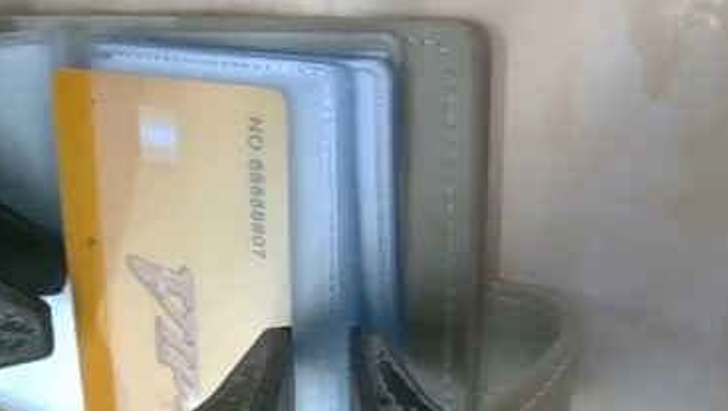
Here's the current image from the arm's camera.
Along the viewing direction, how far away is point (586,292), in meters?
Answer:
0.134
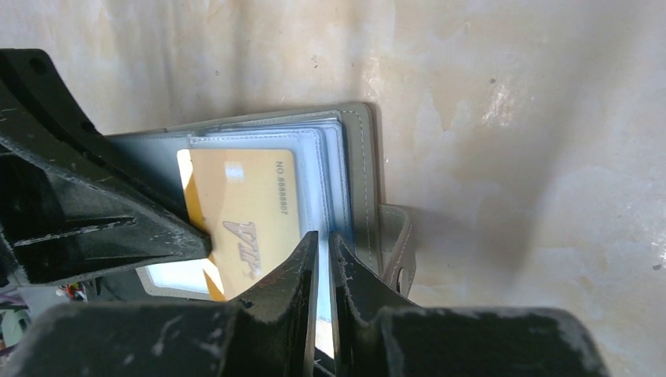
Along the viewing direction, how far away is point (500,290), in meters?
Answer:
0.121
